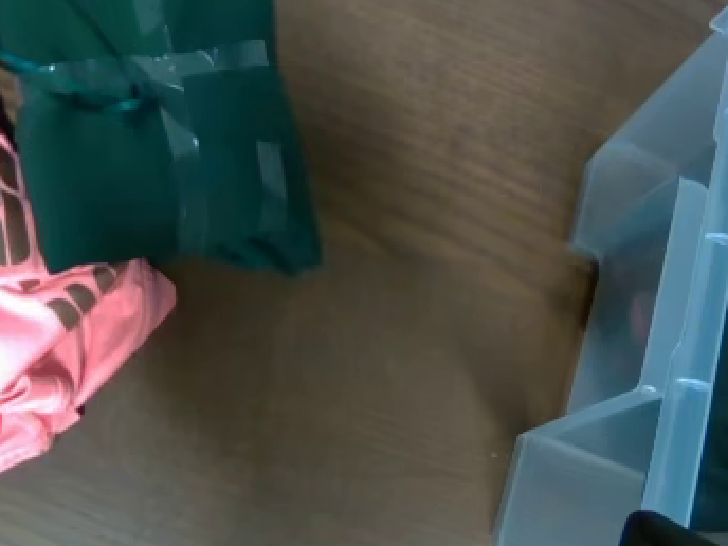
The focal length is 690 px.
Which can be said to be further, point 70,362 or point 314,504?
point 314,504

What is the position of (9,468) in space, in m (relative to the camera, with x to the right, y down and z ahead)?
(-0.151, 0.083, 0.272)

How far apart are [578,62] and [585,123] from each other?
0.039 meters

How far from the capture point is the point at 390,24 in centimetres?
39.1

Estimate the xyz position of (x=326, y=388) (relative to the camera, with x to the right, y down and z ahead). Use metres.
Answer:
(-0.018, 0.054, 0.322)

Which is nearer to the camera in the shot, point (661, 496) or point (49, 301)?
point (661, 496)

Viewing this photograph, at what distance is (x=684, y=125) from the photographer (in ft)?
1.011

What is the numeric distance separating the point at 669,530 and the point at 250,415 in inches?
9.43

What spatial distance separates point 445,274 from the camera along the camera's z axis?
0.356 m

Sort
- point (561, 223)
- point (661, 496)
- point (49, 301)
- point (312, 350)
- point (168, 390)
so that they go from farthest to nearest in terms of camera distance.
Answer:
point (561, 223) → point (312, 350) → point (168, 390) → point (49, 301) → point (661, 496)

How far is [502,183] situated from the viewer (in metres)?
0.381

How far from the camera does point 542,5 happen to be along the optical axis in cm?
42.4

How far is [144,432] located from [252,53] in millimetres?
181

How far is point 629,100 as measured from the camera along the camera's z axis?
42.0cm

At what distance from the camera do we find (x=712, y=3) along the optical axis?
0.460m

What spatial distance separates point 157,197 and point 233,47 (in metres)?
0.088

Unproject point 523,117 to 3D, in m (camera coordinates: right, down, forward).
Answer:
(0.086, -0.085, 0.397)

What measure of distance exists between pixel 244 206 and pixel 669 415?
0.581 feet

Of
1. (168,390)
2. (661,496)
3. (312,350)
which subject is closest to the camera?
(661,496)

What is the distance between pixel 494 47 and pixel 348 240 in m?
0.148

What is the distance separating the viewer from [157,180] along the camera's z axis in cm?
27.6

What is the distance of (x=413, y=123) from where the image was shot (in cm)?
37.7

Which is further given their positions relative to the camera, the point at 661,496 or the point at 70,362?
the point at 70,362
